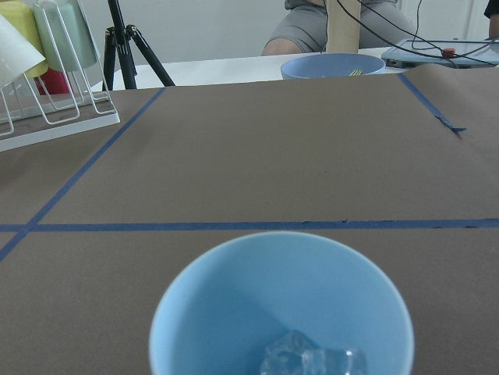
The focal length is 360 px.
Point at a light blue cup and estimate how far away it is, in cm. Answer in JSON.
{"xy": [259, 287], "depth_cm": 14.9}
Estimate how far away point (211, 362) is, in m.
0.145
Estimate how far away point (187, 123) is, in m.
0.493
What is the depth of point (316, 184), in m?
0.333
